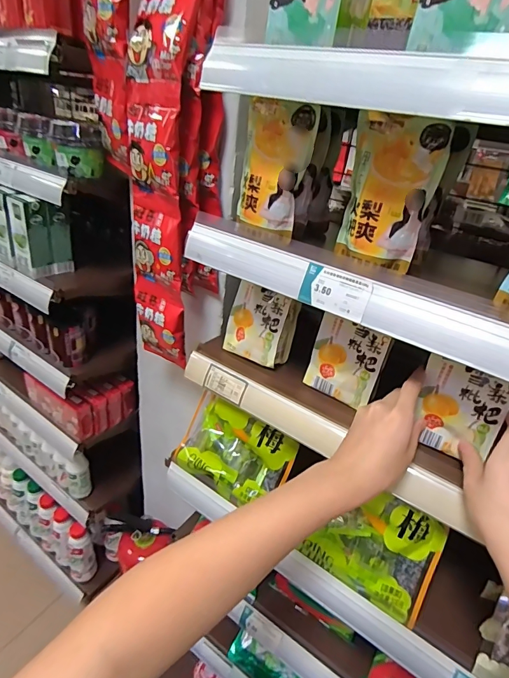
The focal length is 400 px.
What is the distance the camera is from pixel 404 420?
1.267ft

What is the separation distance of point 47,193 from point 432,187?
0.565 metres

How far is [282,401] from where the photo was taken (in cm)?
49.3

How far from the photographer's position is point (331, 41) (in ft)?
1.147

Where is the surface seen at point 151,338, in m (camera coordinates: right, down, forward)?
(-0.167, -0.001, 0.642)

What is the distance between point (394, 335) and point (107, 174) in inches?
20.65

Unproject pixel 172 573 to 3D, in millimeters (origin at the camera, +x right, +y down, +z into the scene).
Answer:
(-63, 181, 307)

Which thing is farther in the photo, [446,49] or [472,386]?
[472,386]

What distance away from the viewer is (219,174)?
1.783 feet

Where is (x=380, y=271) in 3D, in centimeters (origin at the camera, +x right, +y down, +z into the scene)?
(12.9, -6.9, 40.5)

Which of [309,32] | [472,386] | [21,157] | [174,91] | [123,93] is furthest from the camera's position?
[21,157]

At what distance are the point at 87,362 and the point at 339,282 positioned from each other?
0.580 meters

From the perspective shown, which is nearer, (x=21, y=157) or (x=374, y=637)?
(x=374, y=637)

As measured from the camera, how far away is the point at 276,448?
21.10 inches

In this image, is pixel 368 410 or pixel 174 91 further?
pixel 174 91

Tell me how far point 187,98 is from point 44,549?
116.9 centimetres

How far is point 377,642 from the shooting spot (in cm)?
46.0

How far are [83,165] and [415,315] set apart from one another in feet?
1.751

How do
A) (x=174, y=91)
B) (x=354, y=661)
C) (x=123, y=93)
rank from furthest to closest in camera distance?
1. (x=354, y=661)
2. (x=123, y=93)
3. (x=174, y=91)

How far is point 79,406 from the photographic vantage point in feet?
2.610

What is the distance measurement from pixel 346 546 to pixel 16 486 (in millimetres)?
1002

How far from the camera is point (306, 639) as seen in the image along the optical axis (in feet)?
1.977

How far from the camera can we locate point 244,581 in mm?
326
